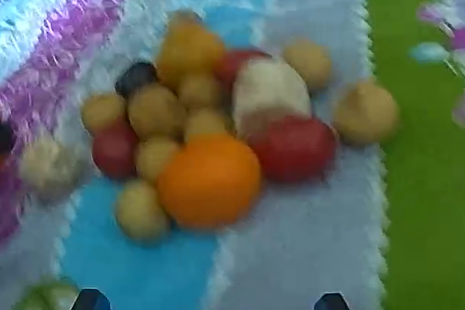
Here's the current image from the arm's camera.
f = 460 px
Judging by the image, how wide do you think the small tan fruit at (139, 215) is?
Answer:
Close to 1.9 cm.
Ignore everything else; how wide is the larger orange at (210, 184)?
Answer:
That'd be about 3.9 cm.
